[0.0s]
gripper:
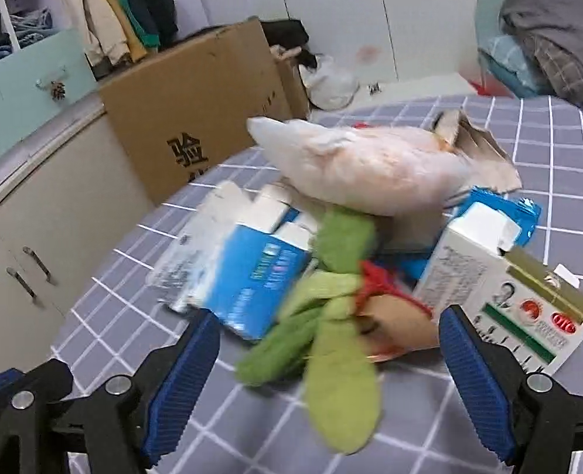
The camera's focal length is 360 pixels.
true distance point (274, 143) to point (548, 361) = 0.18 metres.
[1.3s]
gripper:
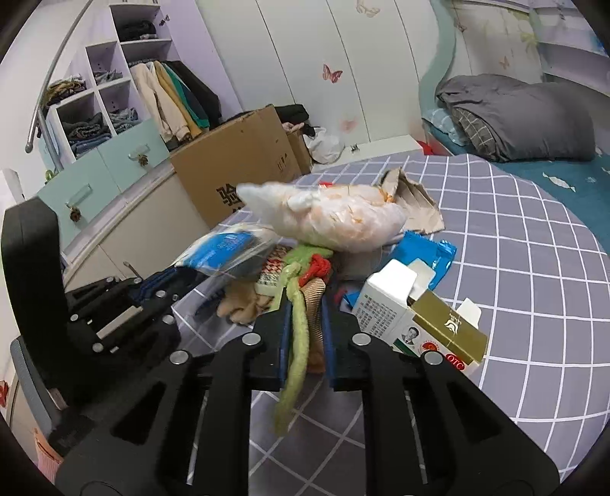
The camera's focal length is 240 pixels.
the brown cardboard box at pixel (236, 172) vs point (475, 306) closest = Point (475, 306).
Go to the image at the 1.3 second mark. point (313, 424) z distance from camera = 0.11 metres.
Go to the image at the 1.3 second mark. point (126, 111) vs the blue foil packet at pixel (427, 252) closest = The blue foil packet at pixel (427, 252).
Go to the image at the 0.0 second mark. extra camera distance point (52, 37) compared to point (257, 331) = 0.61 metres.
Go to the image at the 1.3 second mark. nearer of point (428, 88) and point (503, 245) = Point (503, 245).
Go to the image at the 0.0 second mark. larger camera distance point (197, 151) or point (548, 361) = Point (197, 151).
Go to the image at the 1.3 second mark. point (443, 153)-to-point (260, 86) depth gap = 0.22 metres.
